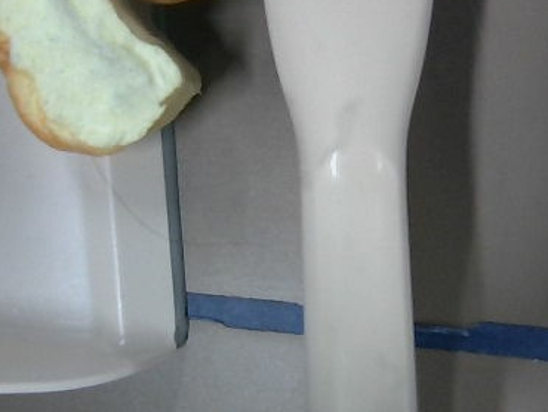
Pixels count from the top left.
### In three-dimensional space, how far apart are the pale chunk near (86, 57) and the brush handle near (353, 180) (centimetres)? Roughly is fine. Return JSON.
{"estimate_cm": 9}

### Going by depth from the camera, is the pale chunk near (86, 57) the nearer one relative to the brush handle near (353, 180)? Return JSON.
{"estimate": false}

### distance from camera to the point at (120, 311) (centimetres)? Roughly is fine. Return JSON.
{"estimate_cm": 23}

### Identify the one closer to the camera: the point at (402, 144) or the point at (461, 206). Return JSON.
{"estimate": "point at (402, 144)"}

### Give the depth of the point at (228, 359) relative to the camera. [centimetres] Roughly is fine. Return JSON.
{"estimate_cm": 22}

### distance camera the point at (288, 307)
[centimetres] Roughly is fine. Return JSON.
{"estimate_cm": 22}

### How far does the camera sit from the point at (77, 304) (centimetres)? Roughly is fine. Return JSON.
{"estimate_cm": 23}

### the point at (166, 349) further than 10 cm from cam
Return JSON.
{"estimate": true}

